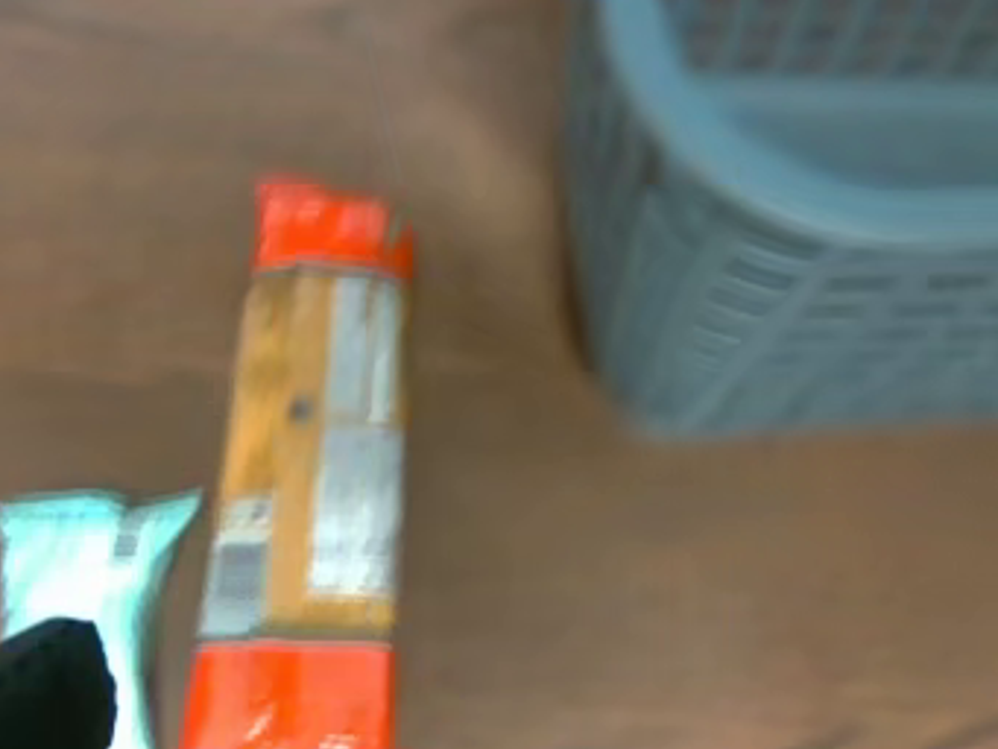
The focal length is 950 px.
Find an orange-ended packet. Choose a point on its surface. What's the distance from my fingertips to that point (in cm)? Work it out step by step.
Where the fingertips would meet: at (550, 673), depth ≈ 9.5 cm
Orange-ended packet: at (291, 677), depth ≈ 39.8 cm
Ahead = object depth − fingertip depth = 39.8 − 9.5 = 30.3 cm
Right of the fingertips ≈ -11.2 cm
Down from the fingertips ≈ 10.9 cm
Straight-line distance = √(ahead² + right² + down²) = √(30.3² + (-11.2)² + 10.9²) = 34.1 cm
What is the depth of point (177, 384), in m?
0.479
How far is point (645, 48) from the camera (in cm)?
25.9
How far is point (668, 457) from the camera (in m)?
0.504
